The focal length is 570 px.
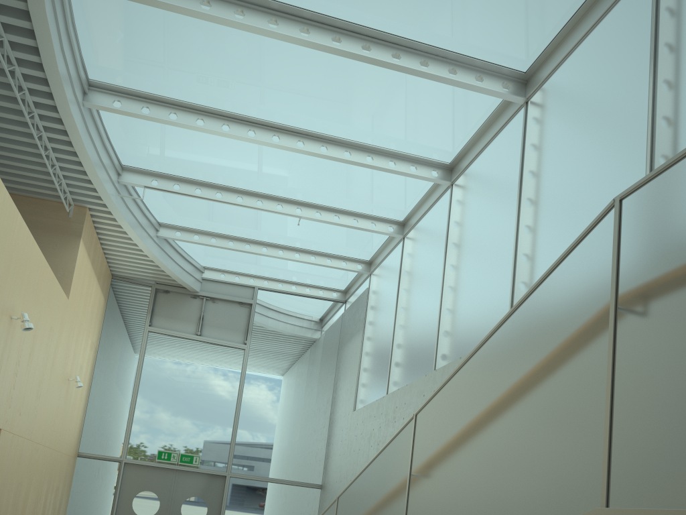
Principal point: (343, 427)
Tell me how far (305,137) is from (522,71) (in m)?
2.60

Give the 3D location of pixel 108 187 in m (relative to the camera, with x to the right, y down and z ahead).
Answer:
(-3.17, -3.26, 7.71)

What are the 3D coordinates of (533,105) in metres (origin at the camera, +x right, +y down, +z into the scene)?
(1.92, -3.25, 5.73)

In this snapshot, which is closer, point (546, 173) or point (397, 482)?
point (397, 482)

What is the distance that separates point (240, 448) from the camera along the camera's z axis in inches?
450

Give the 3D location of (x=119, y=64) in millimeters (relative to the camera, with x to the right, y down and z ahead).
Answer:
(-2366, -3844, 6028)

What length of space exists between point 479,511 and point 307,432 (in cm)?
955

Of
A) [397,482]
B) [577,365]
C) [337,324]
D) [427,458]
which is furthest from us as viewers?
[337,324]

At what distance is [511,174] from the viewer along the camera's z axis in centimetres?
596

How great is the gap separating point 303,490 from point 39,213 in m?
6.61

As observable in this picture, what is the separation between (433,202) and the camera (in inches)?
316

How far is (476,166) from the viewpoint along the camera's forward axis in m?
6.85

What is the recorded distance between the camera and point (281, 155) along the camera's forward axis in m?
7.51

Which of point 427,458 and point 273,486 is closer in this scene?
point 427,458

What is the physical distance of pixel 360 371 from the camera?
10390mm

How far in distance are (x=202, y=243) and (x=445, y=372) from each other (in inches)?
218

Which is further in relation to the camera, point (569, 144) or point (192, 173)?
point (192, 173)

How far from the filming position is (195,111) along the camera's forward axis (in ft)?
21.8

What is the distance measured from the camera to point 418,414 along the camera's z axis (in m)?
3.21

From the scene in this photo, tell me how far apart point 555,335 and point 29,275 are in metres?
6.04

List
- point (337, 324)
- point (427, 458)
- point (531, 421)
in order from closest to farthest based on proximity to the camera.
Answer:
point (531, 421) → point (427, 458) → point (337, 324)

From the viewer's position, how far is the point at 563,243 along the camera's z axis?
15.9ft

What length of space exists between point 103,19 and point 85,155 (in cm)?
172
